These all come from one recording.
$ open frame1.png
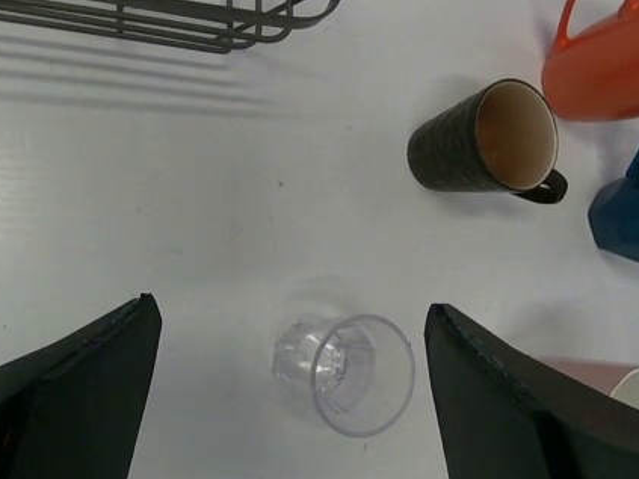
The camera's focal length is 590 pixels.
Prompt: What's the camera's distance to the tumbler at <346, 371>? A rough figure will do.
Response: 384 mm

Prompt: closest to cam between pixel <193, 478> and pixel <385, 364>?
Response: pixel <193, 478>

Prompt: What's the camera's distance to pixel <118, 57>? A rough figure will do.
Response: 328 mm

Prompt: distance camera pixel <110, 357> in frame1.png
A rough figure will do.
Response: 117 mm

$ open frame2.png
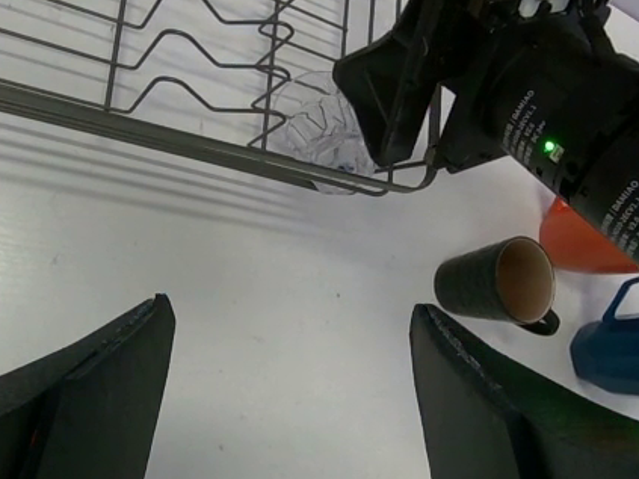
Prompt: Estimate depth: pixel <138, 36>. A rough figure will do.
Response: 407 mm

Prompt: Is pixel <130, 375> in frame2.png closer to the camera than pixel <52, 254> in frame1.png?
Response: yes

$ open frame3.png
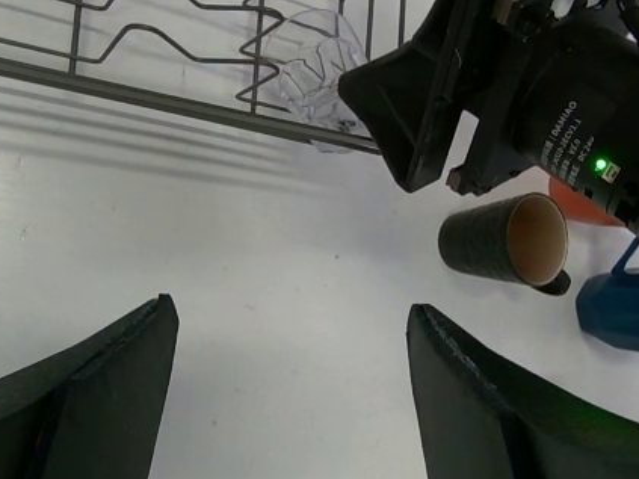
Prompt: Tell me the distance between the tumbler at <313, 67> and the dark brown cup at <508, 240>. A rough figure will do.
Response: 184 mm

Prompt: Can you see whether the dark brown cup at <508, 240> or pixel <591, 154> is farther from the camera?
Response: the dark brown cup at <508, 240>

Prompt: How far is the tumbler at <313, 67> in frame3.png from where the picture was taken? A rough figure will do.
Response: 422 mm

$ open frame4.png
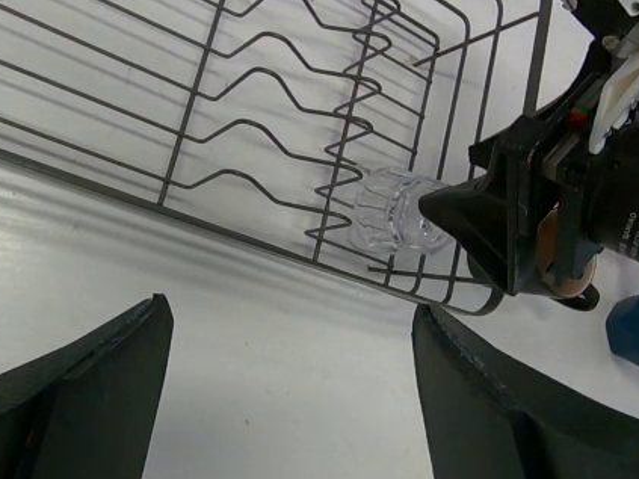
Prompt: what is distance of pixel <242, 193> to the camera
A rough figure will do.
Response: 399 mm

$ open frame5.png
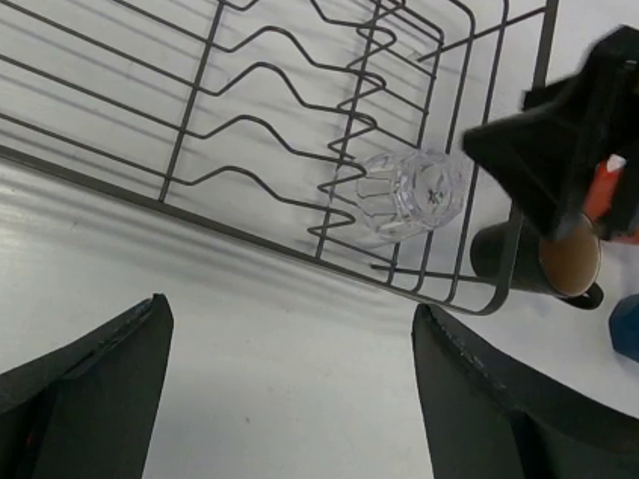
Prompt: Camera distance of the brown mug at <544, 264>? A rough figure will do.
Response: 436 mm

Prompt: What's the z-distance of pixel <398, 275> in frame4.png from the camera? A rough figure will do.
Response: 451 mm

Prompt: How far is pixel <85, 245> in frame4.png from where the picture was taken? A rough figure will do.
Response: 347 mm

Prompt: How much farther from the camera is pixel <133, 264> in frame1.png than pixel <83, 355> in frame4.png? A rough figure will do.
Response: 222 mm

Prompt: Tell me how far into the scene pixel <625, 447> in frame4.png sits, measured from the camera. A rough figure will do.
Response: 63 mm

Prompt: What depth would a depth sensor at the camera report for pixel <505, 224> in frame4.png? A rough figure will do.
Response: 291 mm

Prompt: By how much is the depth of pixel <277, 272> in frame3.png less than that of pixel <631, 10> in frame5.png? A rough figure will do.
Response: 228 mm

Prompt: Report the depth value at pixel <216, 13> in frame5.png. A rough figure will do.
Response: 391 mm

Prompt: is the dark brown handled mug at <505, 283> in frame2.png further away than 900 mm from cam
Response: no

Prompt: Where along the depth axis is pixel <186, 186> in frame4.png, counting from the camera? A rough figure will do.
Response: 370 mm

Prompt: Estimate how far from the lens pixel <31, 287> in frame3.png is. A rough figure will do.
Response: 323 mm

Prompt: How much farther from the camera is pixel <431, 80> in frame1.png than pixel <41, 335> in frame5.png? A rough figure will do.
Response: 102 mm

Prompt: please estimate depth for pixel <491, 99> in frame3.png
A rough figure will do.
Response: 221 mm

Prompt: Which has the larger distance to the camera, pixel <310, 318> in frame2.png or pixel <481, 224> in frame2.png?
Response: pixel <481, 224> in frame2.png

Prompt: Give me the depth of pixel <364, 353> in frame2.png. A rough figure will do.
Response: 469 mm

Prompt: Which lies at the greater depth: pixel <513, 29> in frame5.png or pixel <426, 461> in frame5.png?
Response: pixel <513, 29> in frame5.png

